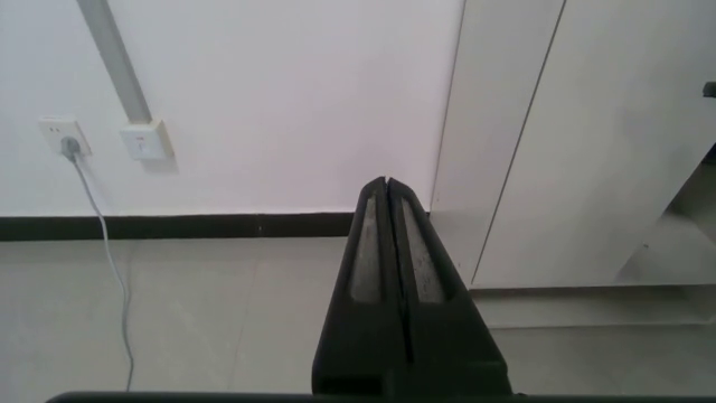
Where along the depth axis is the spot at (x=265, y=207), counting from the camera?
86.1 centimeters.
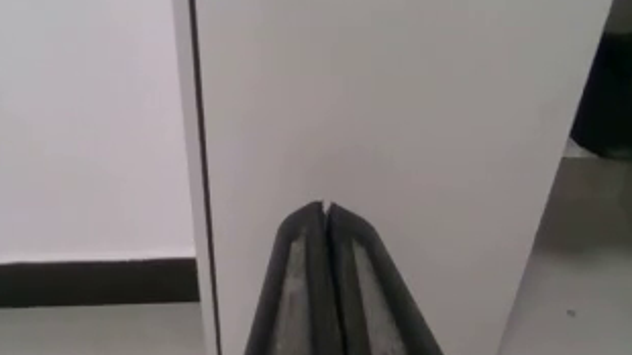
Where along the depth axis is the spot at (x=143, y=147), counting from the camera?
77.4 centimeters.
